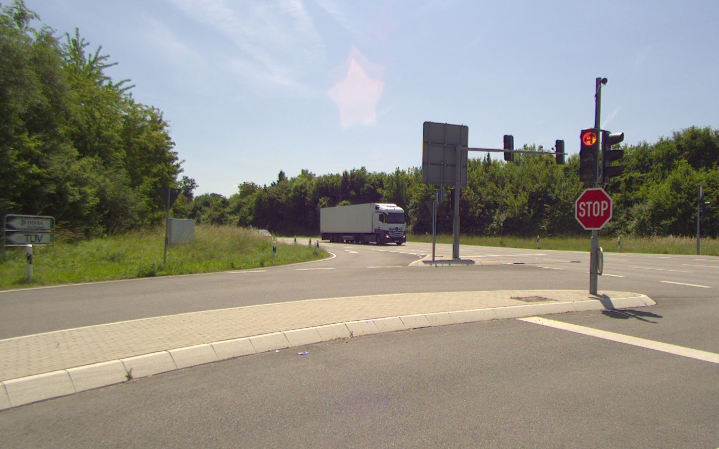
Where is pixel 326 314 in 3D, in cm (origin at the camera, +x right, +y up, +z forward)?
(-50, -132, 754)

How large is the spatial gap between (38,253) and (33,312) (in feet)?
28.3

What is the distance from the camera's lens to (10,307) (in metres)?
9.13

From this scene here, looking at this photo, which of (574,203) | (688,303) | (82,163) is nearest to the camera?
(688,303)

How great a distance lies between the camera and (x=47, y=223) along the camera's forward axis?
16832 mm

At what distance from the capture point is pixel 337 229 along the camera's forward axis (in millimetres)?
56908

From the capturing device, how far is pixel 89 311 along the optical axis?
29.2 feet

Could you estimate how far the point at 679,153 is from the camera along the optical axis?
53.2 m

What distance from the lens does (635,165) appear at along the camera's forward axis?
5444 centimetres

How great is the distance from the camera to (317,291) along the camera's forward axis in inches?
454

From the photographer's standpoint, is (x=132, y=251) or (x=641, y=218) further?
(x=641, y=218)

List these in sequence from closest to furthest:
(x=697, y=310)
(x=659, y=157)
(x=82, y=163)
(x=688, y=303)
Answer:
(x=697, y=310) < (x=688, y=303) < (x=82, y=163) < (x=659, y=157)

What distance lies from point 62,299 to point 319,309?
19.6 ft

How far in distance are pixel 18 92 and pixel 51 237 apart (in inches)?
188

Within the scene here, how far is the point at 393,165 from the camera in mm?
71314

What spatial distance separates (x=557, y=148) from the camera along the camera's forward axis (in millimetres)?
27772

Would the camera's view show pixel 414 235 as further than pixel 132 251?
Yes

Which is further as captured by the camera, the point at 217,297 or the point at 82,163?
the point at 82,163

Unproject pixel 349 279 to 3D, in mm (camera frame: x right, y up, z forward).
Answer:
(-271, -1494, 13904)

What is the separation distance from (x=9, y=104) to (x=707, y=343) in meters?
19.4

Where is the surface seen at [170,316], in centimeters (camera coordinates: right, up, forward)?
(-284, -134, 750)

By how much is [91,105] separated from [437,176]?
1695cm

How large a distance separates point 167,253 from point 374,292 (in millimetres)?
12173
